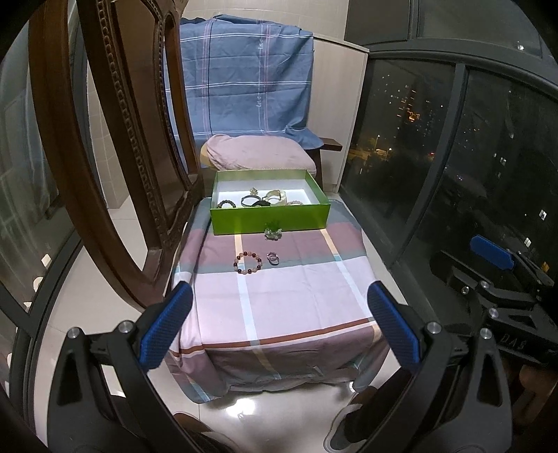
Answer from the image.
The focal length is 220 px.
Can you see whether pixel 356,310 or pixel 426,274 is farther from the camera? Pixel 426,274 sits farther back.
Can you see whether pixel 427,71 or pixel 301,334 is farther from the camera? Pixel 427,71 sits farther back.
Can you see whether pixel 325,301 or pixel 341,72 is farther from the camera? Pixel 341,72 sits farther back.
